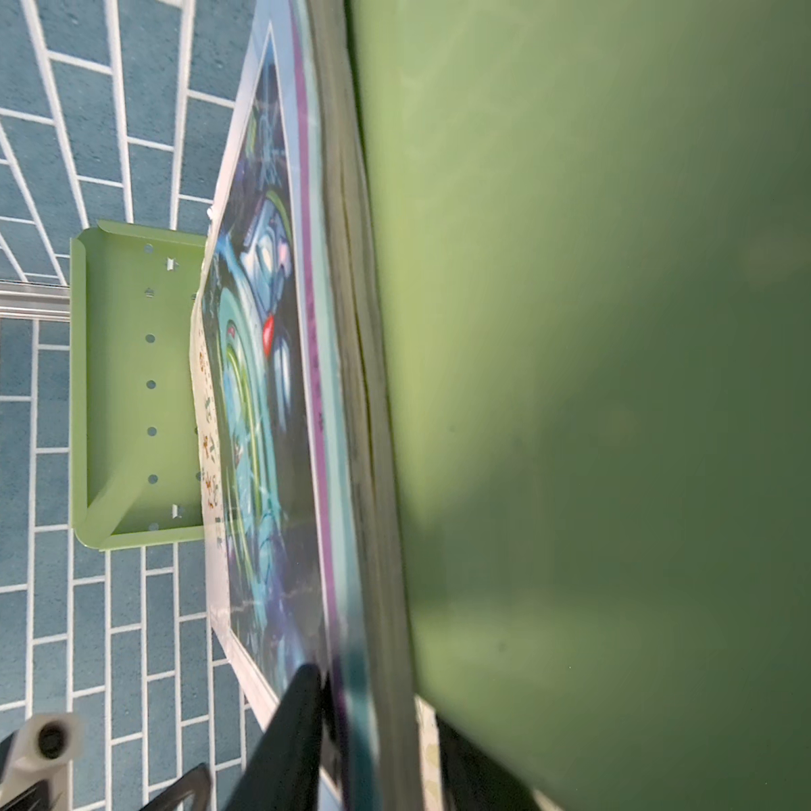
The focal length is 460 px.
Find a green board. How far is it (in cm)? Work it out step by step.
Location: (137, 265)
Opposite edges: (135, 545), (137, 225)
Size in the image = √((137 − 135)² + (545 − 225)²) = 320 px
True size ≈ 20.2 cm
Depth = focal length × true size ÷ size in the image = 460 × 20.2 ÷ 320 = 29.0 cm
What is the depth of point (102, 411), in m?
0.295
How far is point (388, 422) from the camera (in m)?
0.081
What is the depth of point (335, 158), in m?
0.082
